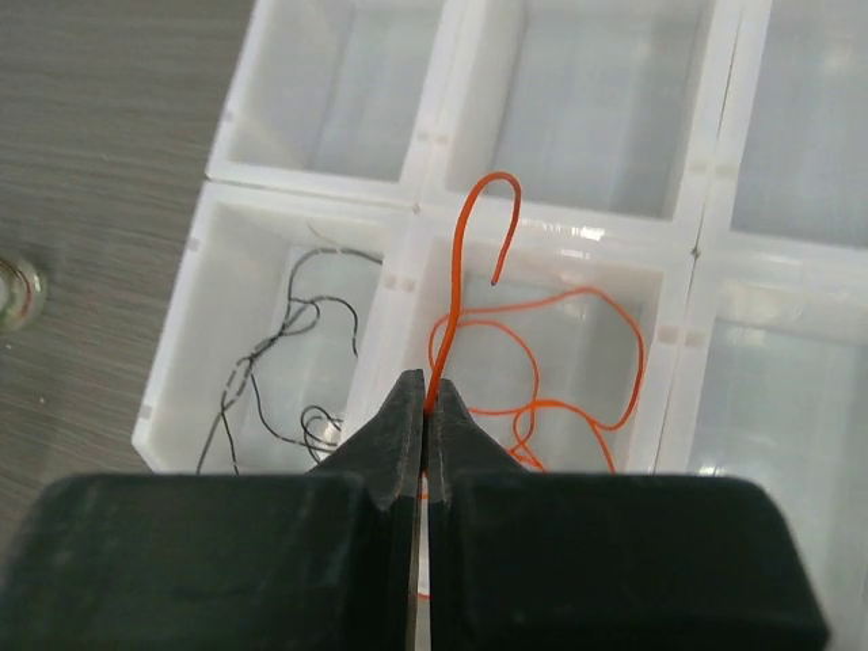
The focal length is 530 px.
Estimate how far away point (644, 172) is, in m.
0.293
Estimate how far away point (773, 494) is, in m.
0.257
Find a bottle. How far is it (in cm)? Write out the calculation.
Location: (22, 281)
Endpoints: (23, 261), (23, 326)
Size in pixels = 326 - 261 = 65 px
True size: about 4.8 cm
Distance = focal length * true size / size in pixels = 530 * 4.8 / 65 = 39.1 cm
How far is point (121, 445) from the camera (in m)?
0.360
